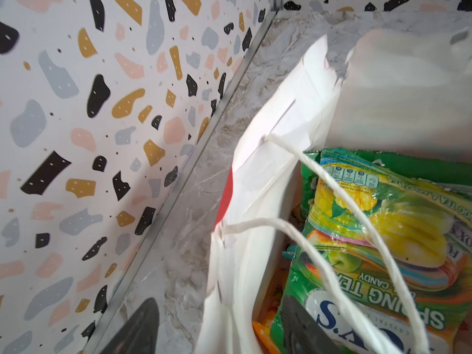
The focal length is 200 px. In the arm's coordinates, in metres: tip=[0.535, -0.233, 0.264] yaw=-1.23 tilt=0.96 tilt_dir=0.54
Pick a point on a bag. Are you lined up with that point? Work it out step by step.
Bag: at (425, 98)
Going straight down, the gripper lands at: (262, 306)
Gap right in the image ≈ 0.134 m
Gap up in the image ≈ 0.114 m
Image right, in the arm's axes = (cos(yaw), sin(yaw)) = (cos(-1.23), sin(-1.23)) = (0.334, -0.942)
Image up, in the arm's axes = (-sin(yaw), cos(yaw)) = (0.942, 0.334)
Move = gap right · image right + gap up · image up = 0.134 · (0.334, -0.942) + 0.114 · (0.942, 0.334) = (0.152, -0.088) m
Goal = tip + move = (0.535, -0.233) + (0.152, -0.088) = (0.687, -0.321) m
Length of the move = √(0.152² + (-0.088)²) = 0.176 m
Lined up (within 0.02 m)? 0.176 ≥ 0.02, so no
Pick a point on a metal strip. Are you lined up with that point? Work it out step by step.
Metal strip: at (156, 226)
Going straight down, the gripper lands at: (262, 306)
Gap right in the image ≈ -0.201 m
Gap up in the image ≈ 0.137 m
Image right, in the arm's axes = (cos(yaw), sin(yaw)) = (cos(-1.23), sin(-1.23)) = (0.334, -0.942)
Image up, in the arm's axes = (-sin(yaw), cos(yaw)) = (0.942, 0.334)
Move = gap right · image right + gap up · image up = -0.201 · (0.334, -0.942) + 0.137 · (0.942, 0.334) = (0.062, 0.235) m
Goal = tip + move = (0.535, -0.233) + (0.062, 0.235) = (0.597, 0.002) m
Length of the move = √(0.062² + 0.235²) = 0.243 m
Lined up (within 0.02 m)? 0.243 ≥ 0.02, so no
